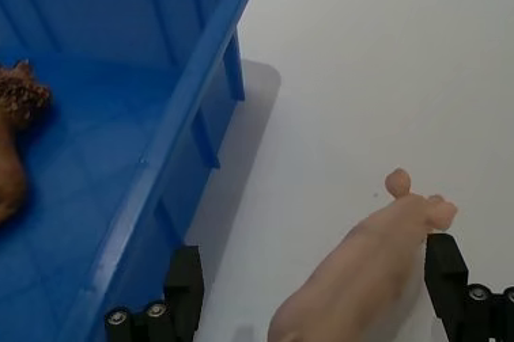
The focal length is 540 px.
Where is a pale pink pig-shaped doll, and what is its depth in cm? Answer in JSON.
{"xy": [317, 329], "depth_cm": 17.4}
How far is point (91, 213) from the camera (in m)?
0.26
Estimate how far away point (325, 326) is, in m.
0.17
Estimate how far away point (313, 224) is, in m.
0.26
